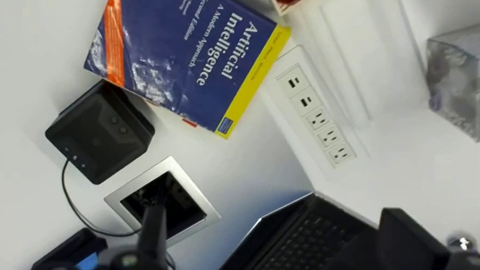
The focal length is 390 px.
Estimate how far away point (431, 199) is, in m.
0.734
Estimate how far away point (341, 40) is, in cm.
59.7
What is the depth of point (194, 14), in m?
0.546
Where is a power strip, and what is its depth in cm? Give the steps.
Pixel: (324, 140)
Opposite edges: (285, 133), (334, 101)
Size in pixels = √((334 - 285)² + (133 - 101)²) = 59 px
True size ≈ 9.5 cm
Depth = focal length · true size / size in pixels = 390 · 9.5 / 59 = 62.8 cm
